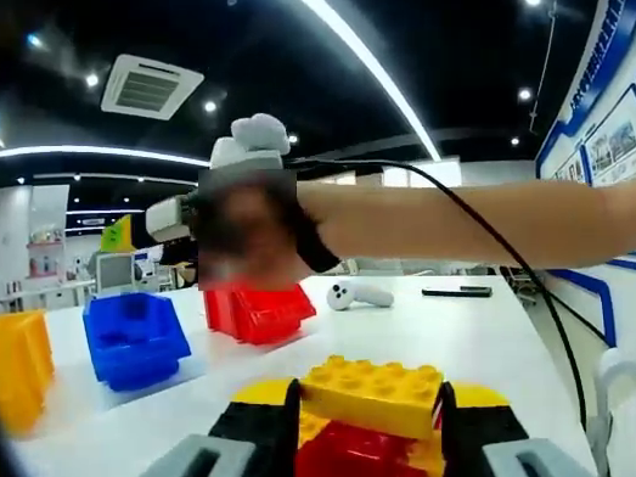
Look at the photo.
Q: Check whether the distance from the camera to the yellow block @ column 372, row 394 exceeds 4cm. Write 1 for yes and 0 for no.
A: 1
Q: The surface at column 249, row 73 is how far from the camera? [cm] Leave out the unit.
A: 228.5
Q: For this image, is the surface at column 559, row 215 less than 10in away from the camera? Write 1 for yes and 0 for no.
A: 1
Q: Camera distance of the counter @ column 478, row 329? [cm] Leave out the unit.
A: 28.3
